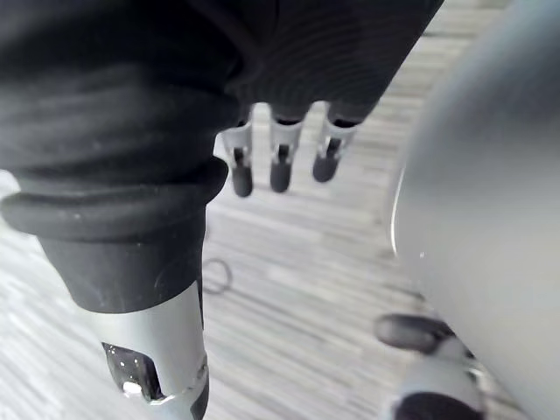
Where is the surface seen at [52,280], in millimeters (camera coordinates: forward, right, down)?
(1023, -860, 235)

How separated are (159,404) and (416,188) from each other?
0.167 meters

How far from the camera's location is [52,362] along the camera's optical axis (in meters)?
1.024

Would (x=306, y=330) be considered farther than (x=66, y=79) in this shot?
Yes

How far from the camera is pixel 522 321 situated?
0.389 feet

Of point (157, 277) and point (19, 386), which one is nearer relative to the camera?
point (157, 277)

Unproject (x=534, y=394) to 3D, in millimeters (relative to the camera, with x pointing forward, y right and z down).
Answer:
(120, 123, 82)

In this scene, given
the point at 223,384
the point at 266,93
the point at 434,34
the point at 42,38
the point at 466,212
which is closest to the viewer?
the point at 42,38

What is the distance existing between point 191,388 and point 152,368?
16 mm

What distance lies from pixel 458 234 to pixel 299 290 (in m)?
0.530

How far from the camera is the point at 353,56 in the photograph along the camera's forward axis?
75 millimetres

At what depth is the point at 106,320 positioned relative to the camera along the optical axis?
64 millimetres

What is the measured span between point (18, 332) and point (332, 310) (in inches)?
53.95

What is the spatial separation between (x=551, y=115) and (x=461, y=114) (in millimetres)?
39

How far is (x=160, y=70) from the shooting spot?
4.4 centimetres

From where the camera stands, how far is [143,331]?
6.6 centimetres

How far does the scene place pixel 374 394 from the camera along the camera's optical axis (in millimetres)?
572

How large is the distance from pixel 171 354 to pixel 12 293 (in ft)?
5.154

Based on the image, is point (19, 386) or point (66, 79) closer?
point (66, 79)

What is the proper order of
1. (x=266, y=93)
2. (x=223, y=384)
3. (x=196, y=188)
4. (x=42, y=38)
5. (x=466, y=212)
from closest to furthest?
(x=42, y=38) < (x=196, y=188) < (x=266, y=93) < (x=466, y=212) < (x=223, y=384)

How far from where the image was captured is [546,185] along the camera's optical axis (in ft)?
0.369

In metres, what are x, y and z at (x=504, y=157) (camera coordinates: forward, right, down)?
(0.126, 0.111, -0.030)

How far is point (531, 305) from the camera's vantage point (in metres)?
0.115
